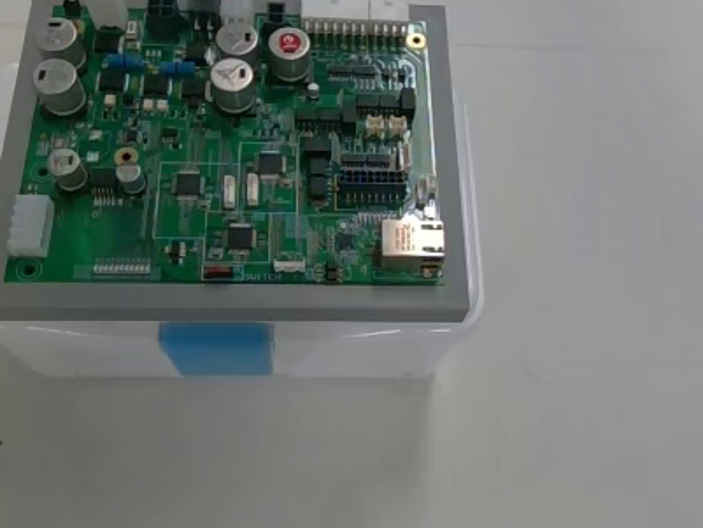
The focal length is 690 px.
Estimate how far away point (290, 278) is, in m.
0.27
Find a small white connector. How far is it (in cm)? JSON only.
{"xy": [32, 223], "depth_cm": 26.4}
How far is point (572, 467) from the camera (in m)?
0.40
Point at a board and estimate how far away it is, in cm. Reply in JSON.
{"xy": [362, 164], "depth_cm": 29.4}
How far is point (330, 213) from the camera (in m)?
0.29
